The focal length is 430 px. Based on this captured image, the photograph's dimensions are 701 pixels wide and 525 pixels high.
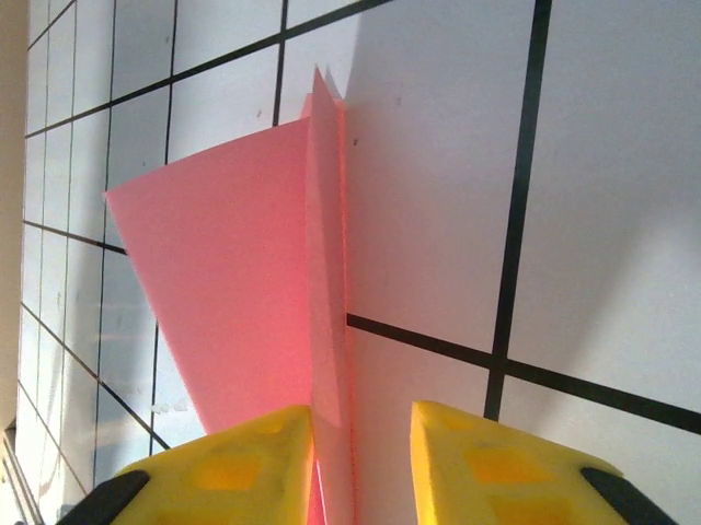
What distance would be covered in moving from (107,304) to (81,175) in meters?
0.122

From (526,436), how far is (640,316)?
3.6 centimetres

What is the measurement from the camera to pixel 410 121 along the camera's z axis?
0.123 metres

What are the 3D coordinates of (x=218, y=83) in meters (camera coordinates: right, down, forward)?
(-0.061, -0.085, 0.198)

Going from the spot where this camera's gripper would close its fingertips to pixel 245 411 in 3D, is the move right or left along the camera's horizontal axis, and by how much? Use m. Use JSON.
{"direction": "left", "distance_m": 0.037}

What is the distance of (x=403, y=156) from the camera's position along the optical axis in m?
0.125

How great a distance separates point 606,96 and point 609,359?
0.054m

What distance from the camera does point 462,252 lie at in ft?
0.367

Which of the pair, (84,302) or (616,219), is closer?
(616,219)

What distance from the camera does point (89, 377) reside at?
1.106 feet

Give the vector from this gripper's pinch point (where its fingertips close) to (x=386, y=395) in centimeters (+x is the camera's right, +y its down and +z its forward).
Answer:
(0.9, 0.4, 3.7)

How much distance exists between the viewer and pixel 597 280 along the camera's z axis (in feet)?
0.296

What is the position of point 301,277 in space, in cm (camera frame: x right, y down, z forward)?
(-1.6, 0.3, 14.0)

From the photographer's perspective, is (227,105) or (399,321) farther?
(227,105)

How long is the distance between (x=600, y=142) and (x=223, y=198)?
0.107 meters

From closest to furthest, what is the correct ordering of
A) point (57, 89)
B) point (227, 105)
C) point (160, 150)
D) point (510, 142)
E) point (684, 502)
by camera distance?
point (684, 502)
point (510, 142)
point (227, 105)
point (160, 150)
point (57, 89)

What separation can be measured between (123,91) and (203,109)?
0.119m

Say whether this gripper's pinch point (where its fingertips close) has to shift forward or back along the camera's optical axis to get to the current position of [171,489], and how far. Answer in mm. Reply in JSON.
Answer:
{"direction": "back", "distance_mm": 32}

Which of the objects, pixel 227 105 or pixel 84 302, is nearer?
pixel 227 105

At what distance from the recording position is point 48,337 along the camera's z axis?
42.9 cm

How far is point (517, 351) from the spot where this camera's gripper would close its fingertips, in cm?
4.1

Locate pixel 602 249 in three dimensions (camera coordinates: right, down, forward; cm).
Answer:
(5.3, -0.4, 8.9)

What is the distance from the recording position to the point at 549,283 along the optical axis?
3.81 inches

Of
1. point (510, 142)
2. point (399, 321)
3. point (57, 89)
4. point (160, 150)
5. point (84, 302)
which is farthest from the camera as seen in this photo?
point (57, 89)

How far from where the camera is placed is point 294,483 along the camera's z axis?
7.3 centimetres

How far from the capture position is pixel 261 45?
0.573ft

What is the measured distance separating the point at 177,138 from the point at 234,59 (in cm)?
6.0
